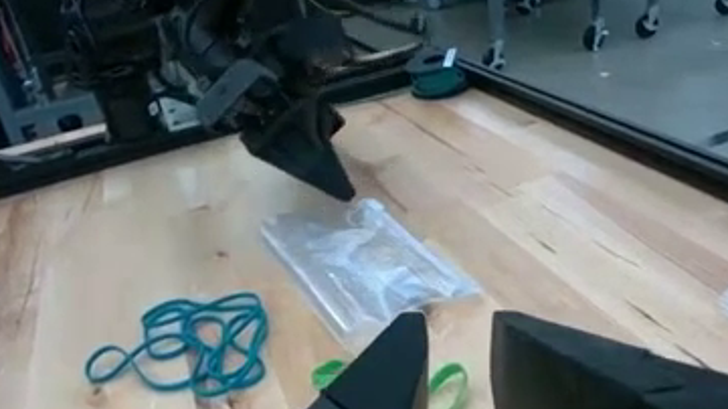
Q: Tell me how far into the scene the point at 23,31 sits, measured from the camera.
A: 277.5cm
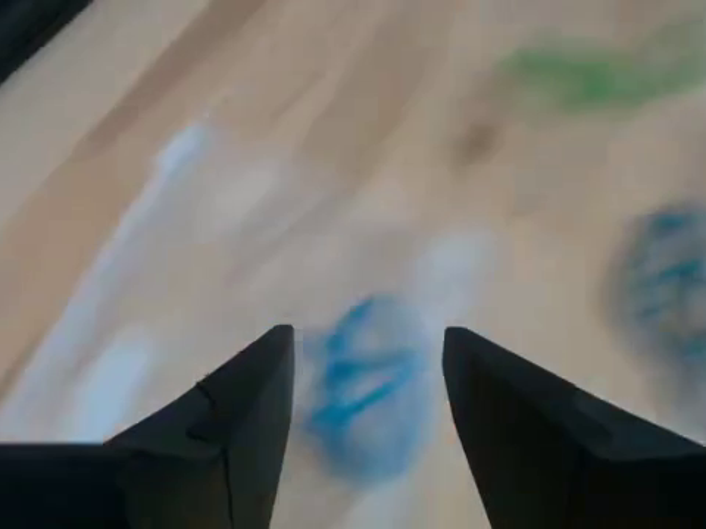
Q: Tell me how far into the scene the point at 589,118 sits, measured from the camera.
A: 28.8cm
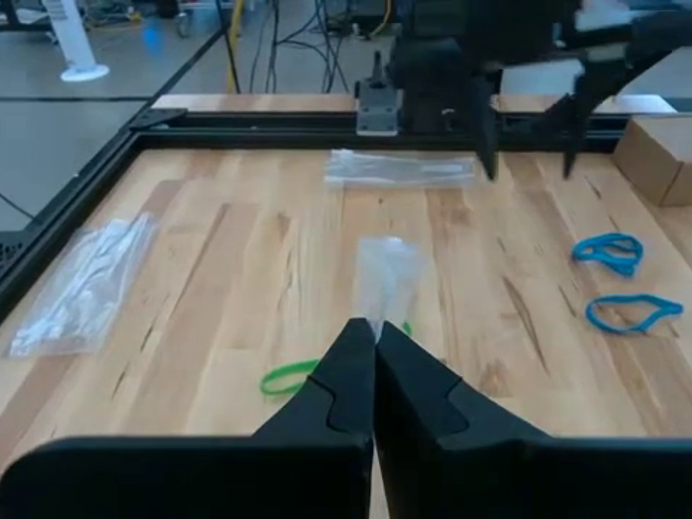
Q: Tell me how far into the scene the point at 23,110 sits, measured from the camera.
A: 267.5cm
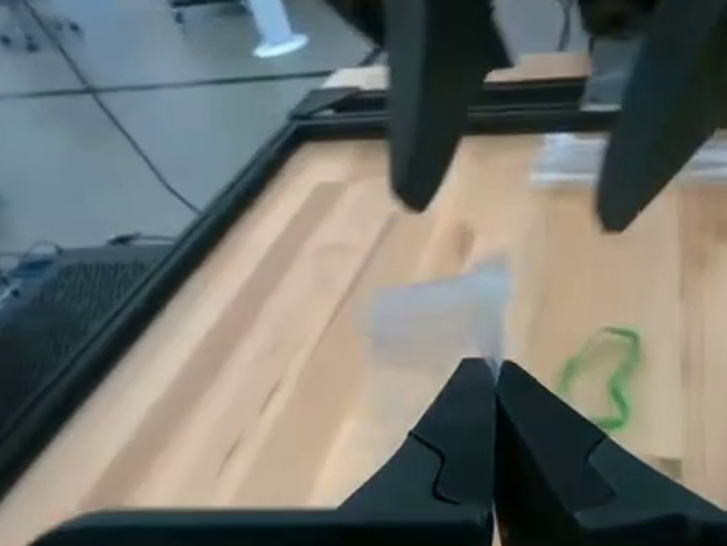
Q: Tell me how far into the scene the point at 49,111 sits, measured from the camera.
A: 360.7cm
